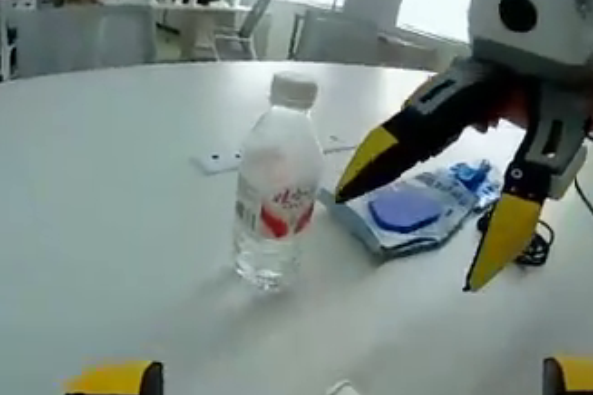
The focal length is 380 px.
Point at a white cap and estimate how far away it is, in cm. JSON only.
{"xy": [292, 91], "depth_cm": 23.8}
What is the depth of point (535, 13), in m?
0.169
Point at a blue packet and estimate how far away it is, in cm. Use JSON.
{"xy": [408, 218], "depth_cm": 45.5}
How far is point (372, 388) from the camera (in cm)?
25.1
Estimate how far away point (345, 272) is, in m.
0.359
